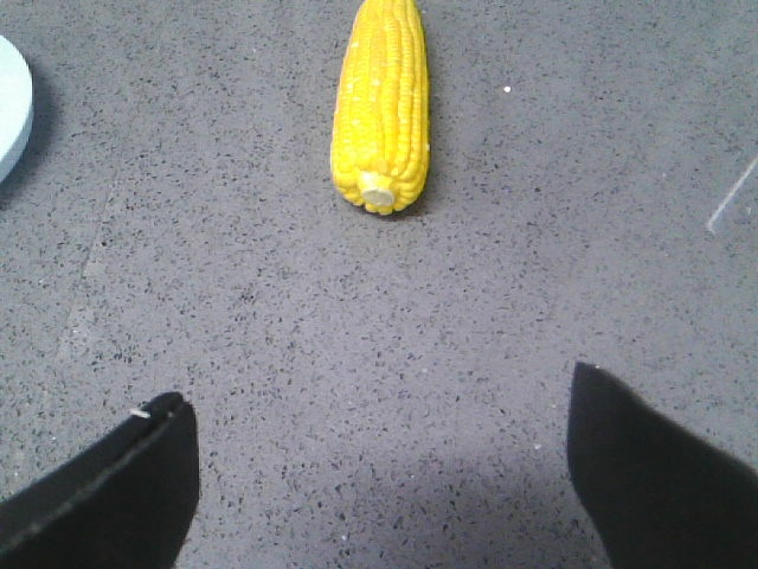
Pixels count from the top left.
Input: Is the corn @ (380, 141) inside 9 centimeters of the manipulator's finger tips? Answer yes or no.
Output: no
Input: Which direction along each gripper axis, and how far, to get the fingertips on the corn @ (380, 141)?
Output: 0.2 centimeters left, 3.0 centimeters up and 19.1 centimeters forward
